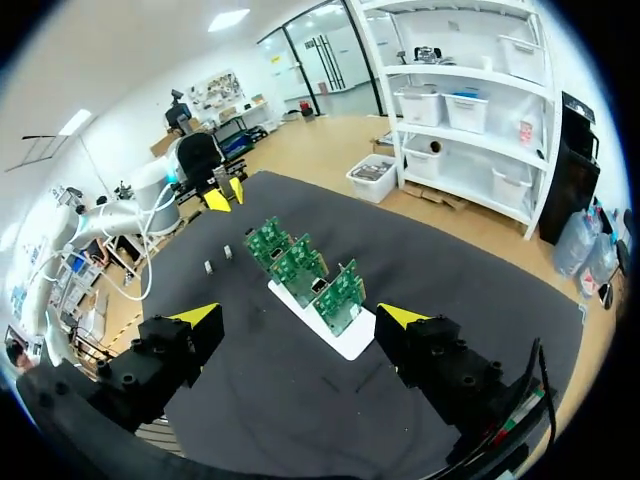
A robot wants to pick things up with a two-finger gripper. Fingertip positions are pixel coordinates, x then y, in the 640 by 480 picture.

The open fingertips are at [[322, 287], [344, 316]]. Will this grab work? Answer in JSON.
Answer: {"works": true}

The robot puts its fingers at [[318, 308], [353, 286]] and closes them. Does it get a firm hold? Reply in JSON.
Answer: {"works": false, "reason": "too_narrow"}

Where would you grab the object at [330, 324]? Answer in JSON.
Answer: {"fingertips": [[305, 309], [371, 279]]}

